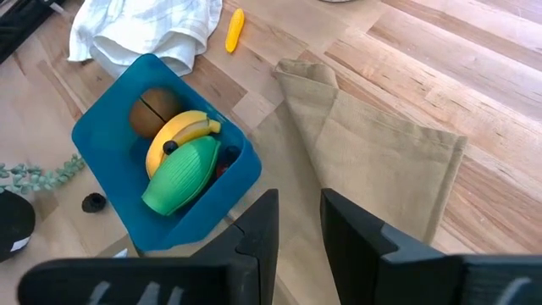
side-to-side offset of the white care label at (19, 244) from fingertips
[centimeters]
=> 32.2 centimeters to the left.
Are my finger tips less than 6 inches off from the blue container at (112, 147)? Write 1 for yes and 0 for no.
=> 0
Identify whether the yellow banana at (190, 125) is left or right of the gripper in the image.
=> Left.
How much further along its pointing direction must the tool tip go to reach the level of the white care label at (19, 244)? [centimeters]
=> Approx. 17.4 centimeters.
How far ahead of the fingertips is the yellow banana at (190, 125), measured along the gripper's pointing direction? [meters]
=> Approx. 0.185 meters.
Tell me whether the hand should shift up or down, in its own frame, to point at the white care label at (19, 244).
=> Down.
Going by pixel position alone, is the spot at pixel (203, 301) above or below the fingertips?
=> Below.
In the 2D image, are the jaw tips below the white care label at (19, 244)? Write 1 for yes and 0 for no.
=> 0.
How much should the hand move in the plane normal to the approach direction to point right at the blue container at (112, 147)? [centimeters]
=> 20.4 centimeters to the left / 5.1 centimeters down.
